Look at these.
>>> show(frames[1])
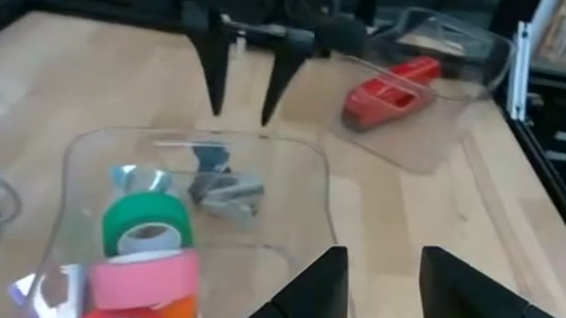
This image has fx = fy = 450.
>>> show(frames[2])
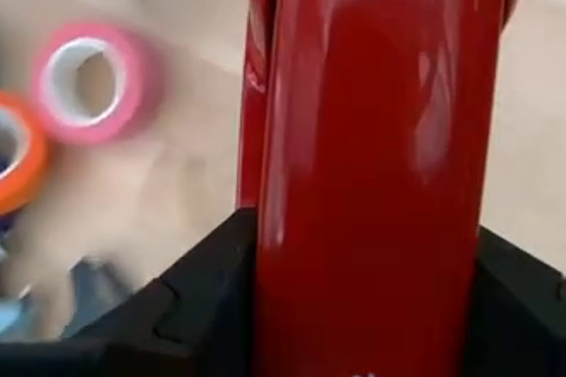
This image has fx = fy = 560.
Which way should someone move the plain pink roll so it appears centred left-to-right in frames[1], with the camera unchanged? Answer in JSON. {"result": "right"}
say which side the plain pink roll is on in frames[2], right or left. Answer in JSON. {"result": "left"}
